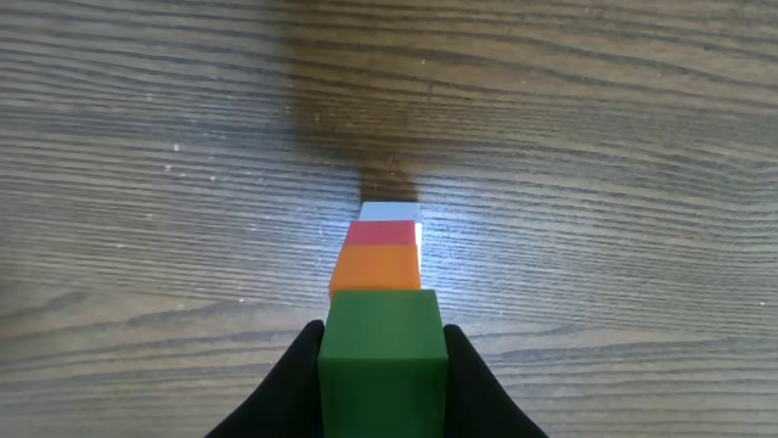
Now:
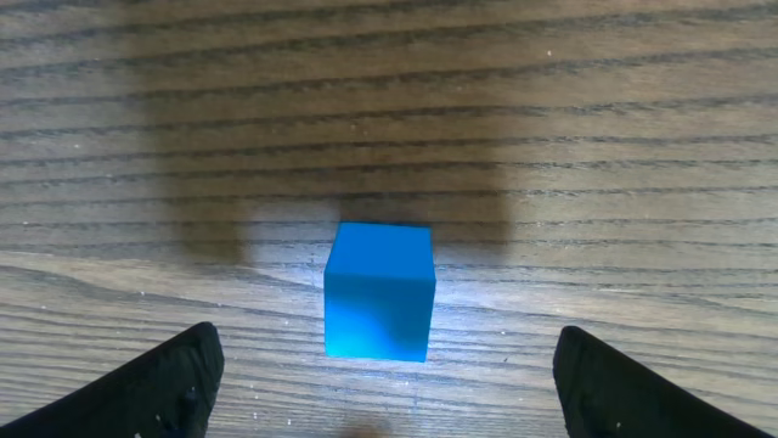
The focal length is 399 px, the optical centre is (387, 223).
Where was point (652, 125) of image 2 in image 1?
out of view
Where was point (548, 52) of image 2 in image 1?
out of view
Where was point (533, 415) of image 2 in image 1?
[534, 104]
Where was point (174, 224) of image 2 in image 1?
out of view
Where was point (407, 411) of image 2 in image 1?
[423, 101]
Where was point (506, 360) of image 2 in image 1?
[510, 35]
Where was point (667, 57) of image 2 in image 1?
out of view
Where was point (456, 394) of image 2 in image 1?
[467, 79]
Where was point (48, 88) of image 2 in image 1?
out of view
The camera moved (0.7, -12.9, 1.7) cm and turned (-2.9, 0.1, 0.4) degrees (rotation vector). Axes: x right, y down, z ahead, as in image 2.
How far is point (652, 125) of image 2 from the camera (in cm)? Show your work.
Match in image 1: out of view, so can't triangulate
Depth by eye ≈ 10.0 cm
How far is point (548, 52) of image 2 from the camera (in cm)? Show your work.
Match in image 1: out of view, so can't triangulate
Depth by eye ≈ 9.3 cm
